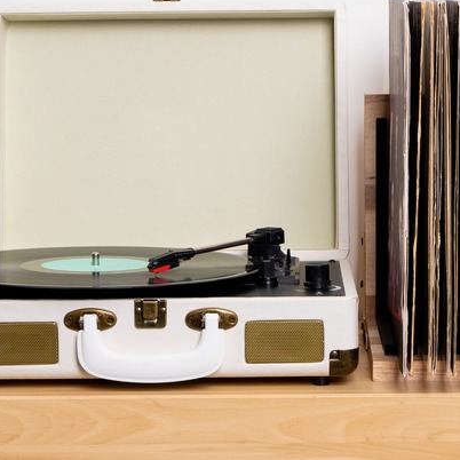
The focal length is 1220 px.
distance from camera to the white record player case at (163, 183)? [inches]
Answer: 49.0 in
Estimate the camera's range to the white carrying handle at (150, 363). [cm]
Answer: 100.0 cm
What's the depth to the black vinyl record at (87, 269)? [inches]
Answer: 43.4 in
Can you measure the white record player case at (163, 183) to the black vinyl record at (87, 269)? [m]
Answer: 0.173 m
